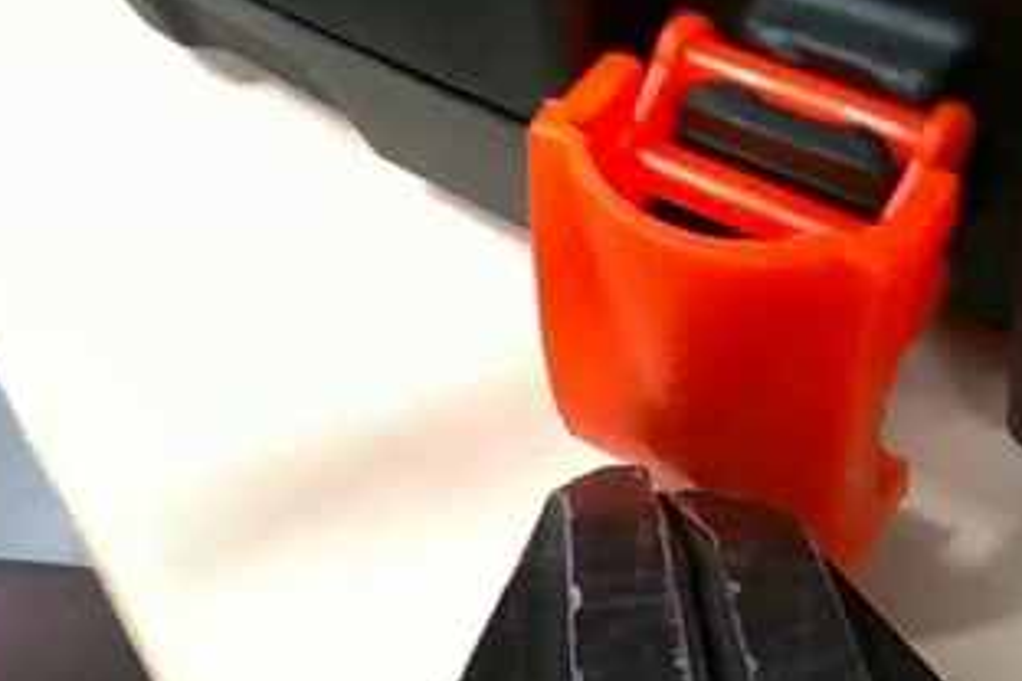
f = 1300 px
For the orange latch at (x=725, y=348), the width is 0.030m.
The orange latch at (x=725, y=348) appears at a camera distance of 0.095m.
